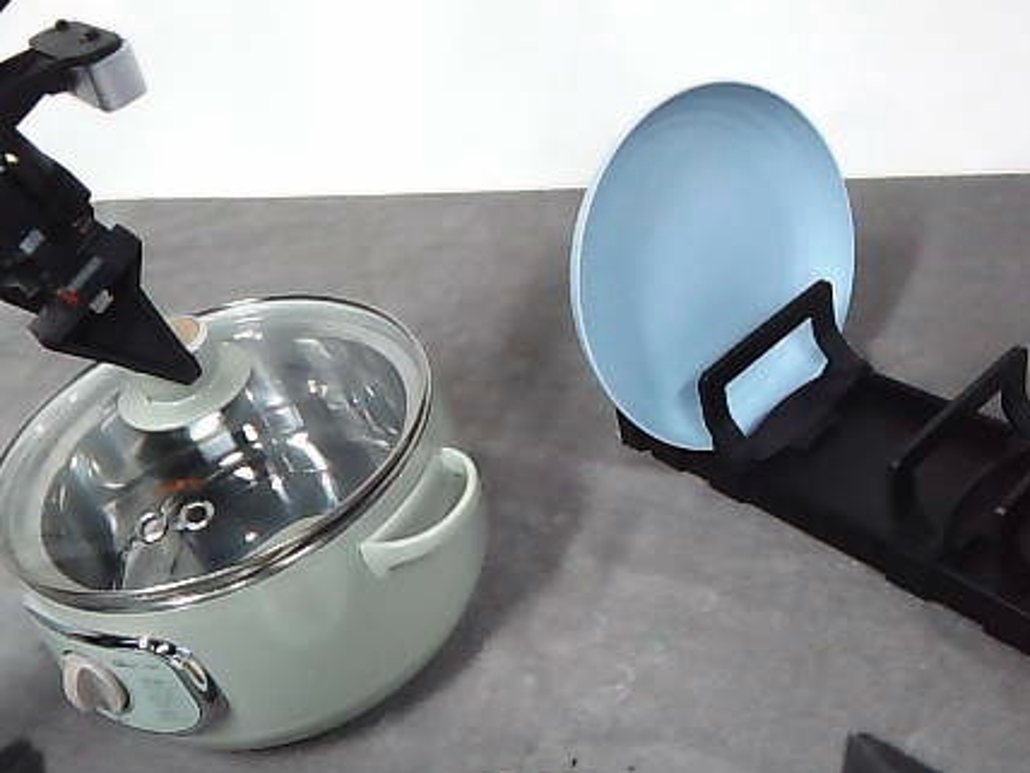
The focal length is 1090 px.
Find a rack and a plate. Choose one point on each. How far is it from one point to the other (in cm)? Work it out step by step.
Rack: at (908, 461), depth ≈ 52.2 cm
Plate: at (715, 213), depth ≈ 62.8 cm
Gap across the image ≈ 16.2 cm
Depth gap = 62.8 − 52.2 = 10.6 cm
Distance = √(gap across the image² + depth gap²) = √(16.2² + 10.6²) = 19.4 cm
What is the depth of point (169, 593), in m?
0.497
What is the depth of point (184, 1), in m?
0.963
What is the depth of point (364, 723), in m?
0.585
